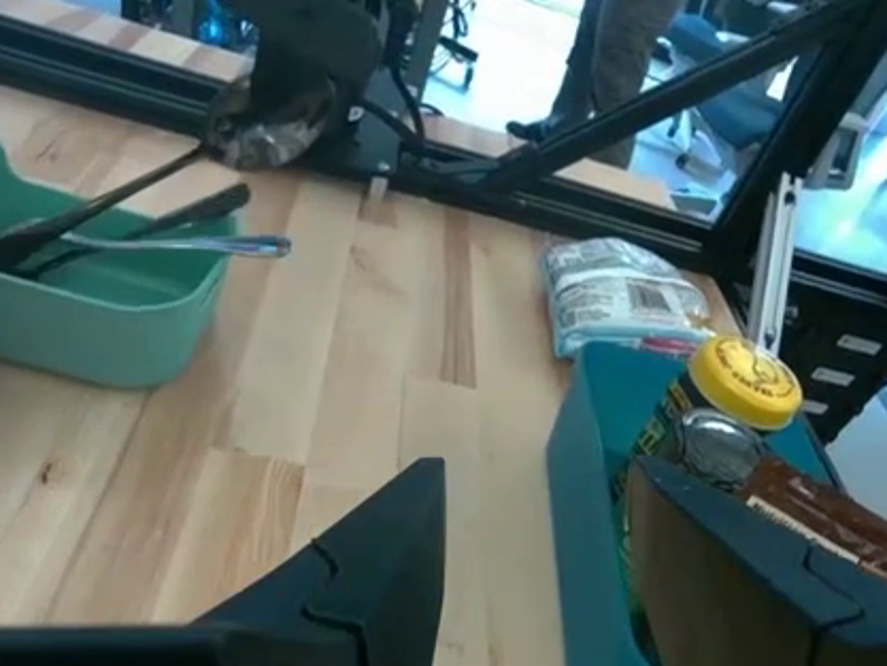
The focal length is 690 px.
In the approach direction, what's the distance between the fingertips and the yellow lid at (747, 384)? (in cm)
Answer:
About 17.3 centimetres, forward only.
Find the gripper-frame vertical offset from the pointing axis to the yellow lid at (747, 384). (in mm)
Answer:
It's 49 millimetres down.
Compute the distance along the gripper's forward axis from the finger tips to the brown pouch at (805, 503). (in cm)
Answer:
10.8 centimetres ahead.
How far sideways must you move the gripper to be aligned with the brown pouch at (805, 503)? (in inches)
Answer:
From here, 3.9 inches to the right.
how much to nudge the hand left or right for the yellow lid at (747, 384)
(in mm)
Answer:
99 millimetres to the right, more or less.
